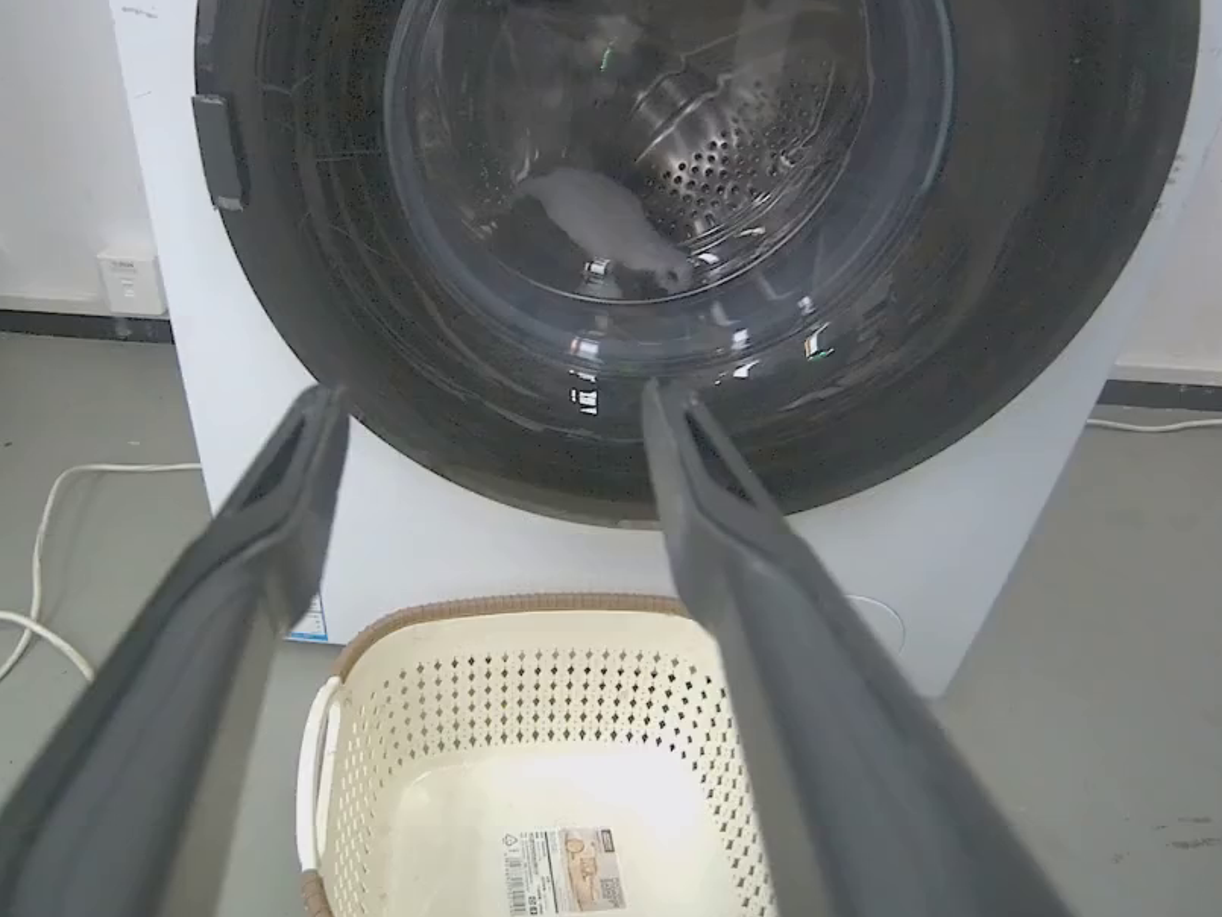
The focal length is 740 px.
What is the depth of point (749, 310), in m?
0.485
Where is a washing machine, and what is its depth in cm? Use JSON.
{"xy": [723, 113], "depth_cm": 44.7}
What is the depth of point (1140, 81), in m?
0.333
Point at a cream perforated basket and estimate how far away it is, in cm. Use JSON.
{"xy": [527, 791], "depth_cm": 57.4}
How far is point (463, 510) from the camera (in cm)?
56.4
